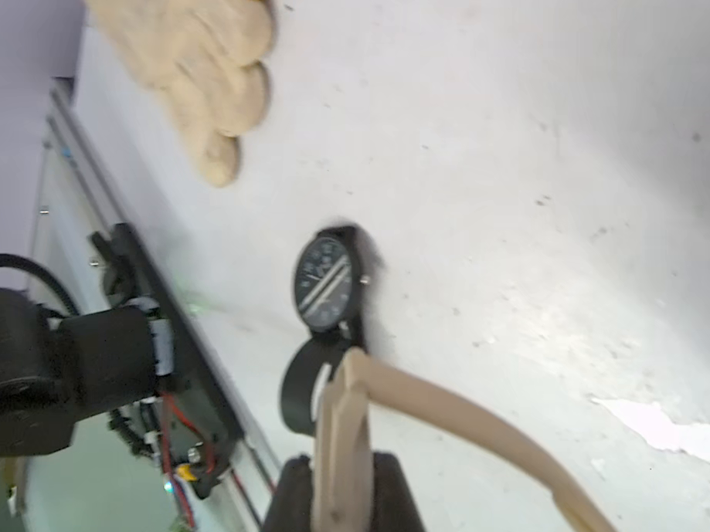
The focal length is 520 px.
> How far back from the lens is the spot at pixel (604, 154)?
16 centimeters.
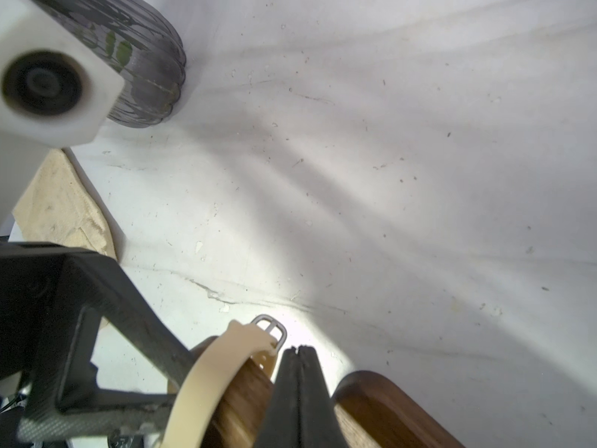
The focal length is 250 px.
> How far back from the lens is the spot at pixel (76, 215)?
29 centimeters.
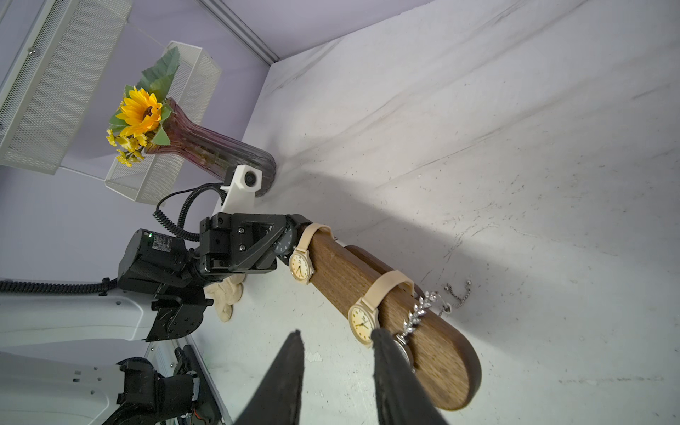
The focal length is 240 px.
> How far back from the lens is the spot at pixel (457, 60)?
32 centimeters.
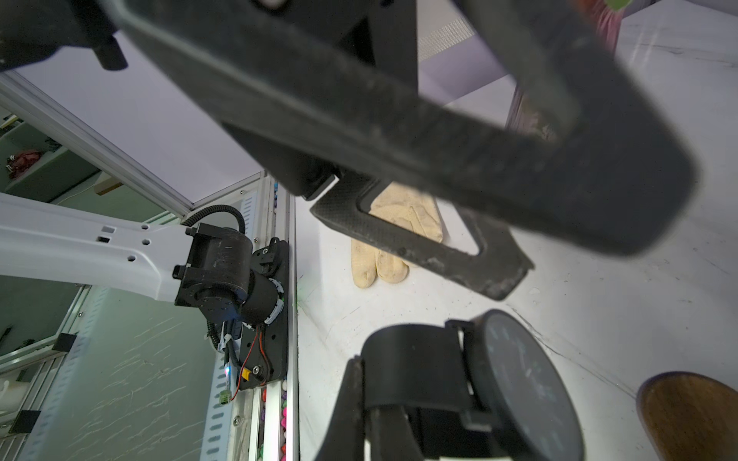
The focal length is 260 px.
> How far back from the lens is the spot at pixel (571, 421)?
7 centimeters.
